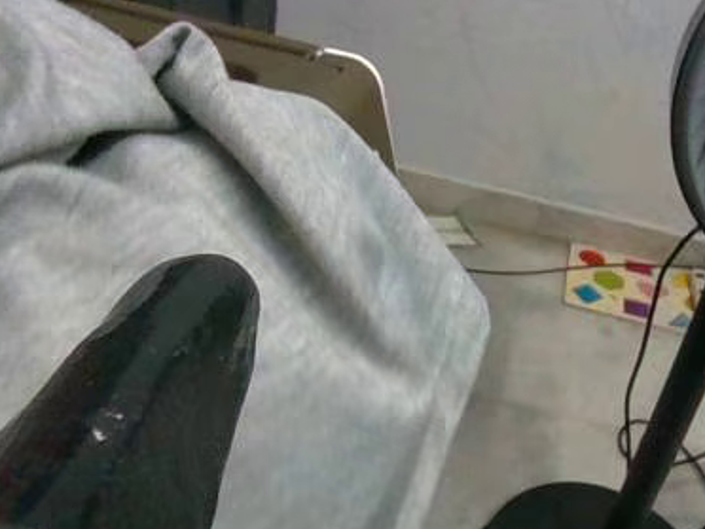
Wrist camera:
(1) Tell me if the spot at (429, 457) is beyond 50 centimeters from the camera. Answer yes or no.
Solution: no
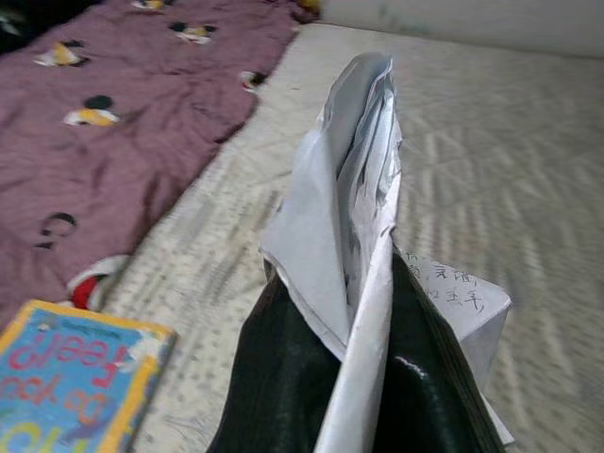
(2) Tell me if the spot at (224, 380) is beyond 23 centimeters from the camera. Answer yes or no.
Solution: yes
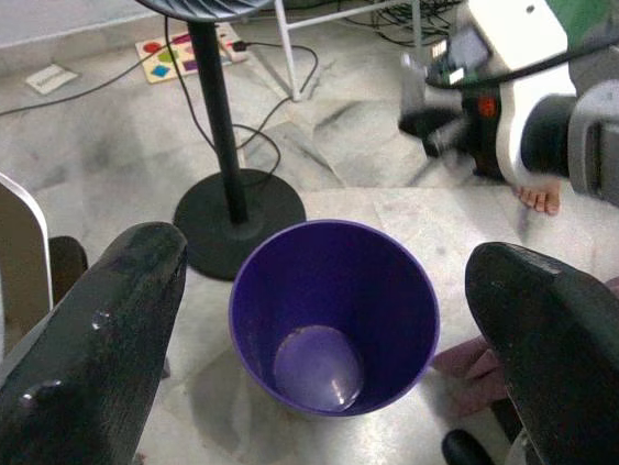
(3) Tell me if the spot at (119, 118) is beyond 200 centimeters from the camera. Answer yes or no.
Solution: no
